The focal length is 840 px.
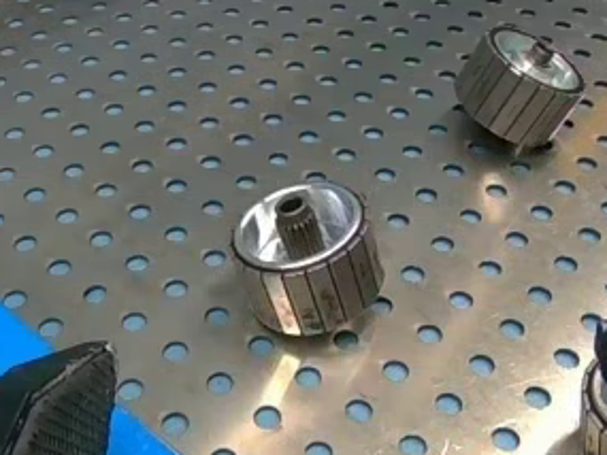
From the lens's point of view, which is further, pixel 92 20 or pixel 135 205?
pixel 92 20

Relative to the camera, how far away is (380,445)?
22.6 cm

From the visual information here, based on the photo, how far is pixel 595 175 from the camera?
309 millimetres

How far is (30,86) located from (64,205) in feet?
0.260

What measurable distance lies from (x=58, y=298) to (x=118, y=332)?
0.026m

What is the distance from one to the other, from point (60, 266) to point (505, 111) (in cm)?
16.6

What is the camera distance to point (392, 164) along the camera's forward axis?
1.027ft

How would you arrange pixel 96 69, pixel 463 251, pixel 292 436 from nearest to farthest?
pixel 292 436 < pixel 463 251 < pixel 96 69

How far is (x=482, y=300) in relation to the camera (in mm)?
264

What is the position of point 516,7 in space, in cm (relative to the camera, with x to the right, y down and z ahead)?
(10.0, -10.3, 39.8)

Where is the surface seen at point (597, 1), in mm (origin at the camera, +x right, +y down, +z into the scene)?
(140, -108, 406)

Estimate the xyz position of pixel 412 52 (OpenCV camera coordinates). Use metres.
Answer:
(0.047, -0.076, 0.369)

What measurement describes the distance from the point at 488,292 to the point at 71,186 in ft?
0.497

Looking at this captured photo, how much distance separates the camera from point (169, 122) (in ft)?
1.090

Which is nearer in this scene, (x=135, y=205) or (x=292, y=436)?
(x=292, y=436)

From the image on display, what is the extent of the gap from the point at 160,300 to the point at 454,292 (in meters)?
0.093

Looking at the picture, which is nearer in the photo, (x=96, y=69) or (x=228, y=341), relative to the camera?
(x=228, y=341)

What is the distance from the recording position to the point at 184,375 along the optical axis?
9.52 inches

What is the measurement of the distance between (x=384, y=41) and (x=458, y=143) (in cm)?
7.8

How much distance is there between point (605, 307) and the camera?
0.262 meters

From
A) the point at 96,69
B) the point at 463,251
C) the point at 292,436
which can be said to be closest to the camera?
the point at 292,436

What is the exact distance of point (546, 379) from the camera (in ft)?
0.791

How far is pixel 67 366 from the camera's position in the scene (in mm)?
89
